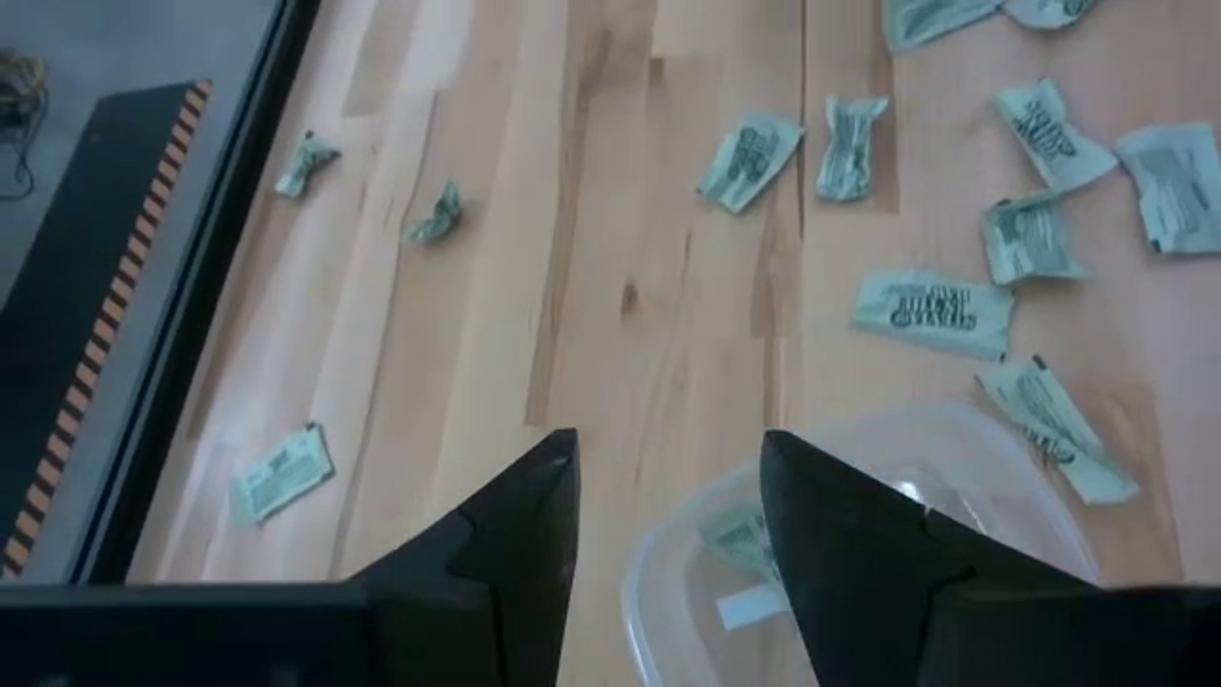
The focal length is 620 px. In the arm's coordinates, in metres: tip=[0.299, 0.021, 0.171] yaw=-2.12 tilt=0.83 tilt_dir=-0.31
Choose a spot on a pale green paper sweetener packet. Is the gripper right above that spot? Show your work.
Pale green paper sweetener packet: pixel (926, 308)
Where the gripper would land: (745, 563)
Offset right in the picture ≈ 0.087 m
Offset up in the picture ≈ 0.099 m
Picture right, in the arm's axes = (cos(yaw), sin(yaw)) = (cos(-2.12), sin(-2.12)) = (-0.522, -0.853)
Picture up, in the arm's axes = (-sin(yaw), cos(yaw)) = (0.853, -0.522)
Move = offset right * picture right + offset up * picture up = 0.087 * (-0.522, -0.853) + 0.099 * (0.853, -0.522) = (0.039, -0.126) m
Goal = tip + move = (0.299, 0.021) + (0.039, -0.126) = (0.338, -0.105) m
Distance to move = sqrt(0.039^2 + (-0.126)^2) = 0.132 m
Lined up (within 0.02 m)? 0.132 >= 0.02, so no
